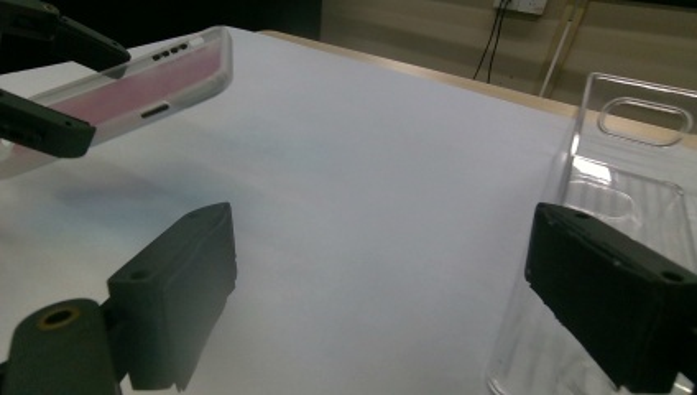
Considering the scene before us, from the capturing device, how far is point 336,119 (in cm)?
36.1

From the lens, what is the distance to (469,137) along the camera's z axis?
344 mm

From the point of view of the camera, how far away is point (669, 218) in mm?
257

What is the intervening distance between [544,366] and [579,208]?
14.6 centimetres

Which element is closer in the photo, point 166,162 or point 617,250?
point 617,250

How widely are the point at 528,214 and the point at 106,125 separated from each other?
0.272 m

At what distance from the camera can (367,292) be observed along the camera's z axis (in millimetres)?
198

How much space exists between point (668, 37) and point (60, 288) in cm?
159.8

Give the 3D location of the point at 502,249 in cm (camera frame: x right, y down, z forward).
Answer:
(9.8, 3.4, 22.7)

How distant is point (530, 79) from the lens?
4.544 ft

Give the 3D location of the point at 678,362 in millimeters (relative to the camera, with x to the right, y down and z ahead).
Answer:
(59, 30, 64)

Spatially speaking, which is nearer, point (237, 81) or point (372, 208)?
point (372, 208)

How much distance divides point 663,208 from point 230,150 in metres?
0.343

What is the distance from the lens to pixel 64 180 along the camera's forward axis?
0.877 ft

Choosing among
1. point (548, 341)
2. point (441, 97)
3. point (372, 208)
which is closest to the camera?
point (548, 341)

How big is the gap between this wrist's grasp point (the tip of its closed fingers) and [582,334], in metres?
0.060

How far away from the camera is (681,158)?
0.281 metres

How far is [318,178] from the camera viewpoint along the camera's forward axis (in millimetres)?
281

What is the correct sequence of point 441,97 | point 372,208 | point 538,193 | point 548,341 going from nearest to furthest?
point 548,341
point 372,208
point 538,193
point 441,97

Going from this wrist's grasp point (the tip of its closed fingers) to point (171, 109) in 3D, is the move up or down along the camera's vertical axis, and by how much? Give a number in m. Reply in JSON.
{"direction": "up", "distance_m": 0.053}

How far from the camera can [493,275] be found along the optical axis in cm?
21.0

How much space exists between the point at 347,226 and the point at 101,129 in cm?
15.1

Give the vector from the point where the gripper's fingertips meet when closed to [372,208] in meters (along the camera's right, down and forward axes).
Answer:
(0.008, 0.002, 0.143)

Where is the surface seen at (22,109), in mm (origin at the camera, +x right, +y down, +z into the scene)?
(-150, -40, 163)

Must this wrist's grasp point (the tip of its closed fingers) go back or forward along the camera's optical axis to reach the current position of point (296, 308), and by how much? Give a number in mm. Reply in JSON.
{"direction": "forward", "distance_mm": 76}

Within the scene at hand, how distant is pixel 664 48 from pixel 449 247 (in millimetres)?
1422
